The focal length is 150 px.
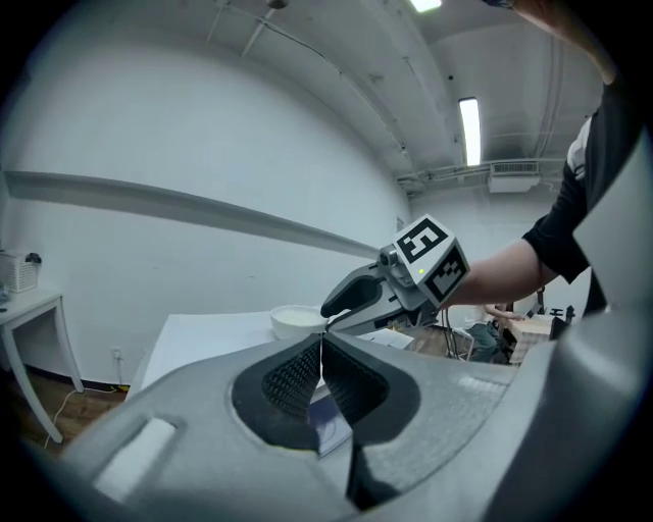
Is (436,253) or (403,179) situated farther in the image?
(403,179)

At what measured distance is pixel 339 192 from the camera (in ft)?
5.288

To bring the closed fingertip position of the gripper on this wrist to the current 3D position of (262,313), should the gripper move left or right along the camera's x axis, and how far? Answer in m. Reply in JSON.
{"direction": "left", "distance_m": 0.161}

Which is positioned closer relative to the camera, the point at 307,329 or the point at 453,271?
the point at 453,271

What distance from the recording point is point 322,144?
1418 mm

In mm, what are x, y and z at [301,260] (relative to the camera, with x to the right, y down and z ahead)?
(-226, 7, 1486)

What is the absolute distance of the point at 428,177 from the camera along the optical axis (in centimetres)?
226.4

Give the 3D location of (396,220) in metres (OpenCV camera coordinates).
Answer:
(1.356, -0.742, 2.720)

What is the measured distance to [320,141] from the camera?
4.593 feet

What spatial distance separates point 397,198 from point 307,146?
7.111 ft

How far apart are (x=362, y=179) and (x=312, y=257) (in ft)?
4.199

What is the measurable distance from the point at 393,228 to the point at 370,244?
0.855 m

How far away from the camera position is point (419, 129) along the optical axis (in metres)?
1.702

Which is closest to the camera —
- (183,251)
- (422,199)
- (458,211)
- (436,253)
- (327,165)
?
(436,253)

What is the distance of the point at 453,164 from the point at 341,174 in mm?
2495

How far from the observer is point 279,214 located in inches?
45.23

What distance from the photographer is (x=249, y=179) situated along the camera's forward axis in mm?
971

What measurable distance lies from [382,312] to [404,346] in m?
0.156

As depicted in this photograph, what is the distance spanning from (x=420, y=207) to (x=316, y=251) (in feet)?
9.956

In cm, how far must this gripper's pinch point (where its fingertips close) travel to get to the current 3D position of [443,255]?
12.4

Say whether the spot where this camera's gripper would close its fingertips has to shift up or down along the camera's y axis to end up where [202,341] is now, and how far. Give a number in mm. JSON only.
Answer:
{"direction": "down", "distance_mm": 72}

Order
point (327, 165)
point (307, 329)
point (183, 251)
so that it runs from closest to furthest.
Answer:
1. point (307, 329)
2. point (183, 251)
3. point (327, 165)

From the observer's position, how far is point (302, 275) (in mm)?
1498

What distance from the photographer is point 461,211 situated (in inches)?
101.27

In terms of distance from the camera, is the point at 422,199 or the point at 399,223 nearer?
the point at 399,223

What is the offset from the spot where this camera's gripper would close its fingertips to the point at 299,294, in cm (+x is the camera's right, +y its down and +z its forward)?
(-25.6, 28.5, 137.1)

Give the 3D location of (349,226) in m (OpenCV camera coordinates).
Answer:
(0.285, -0.382, 1.746)
